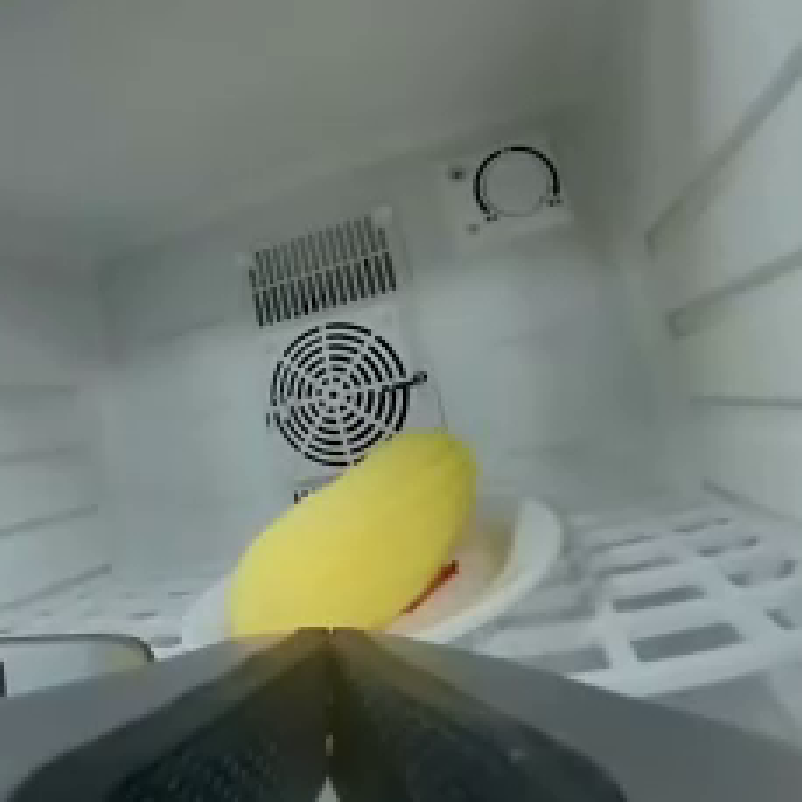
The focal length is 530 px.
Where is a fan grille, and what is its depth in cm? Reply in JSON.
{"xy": [344, 386], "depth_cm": 29.3}
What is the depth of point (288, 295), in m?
0.311
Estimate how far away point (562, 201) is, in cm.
26.6
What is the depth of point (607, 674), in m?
0.103
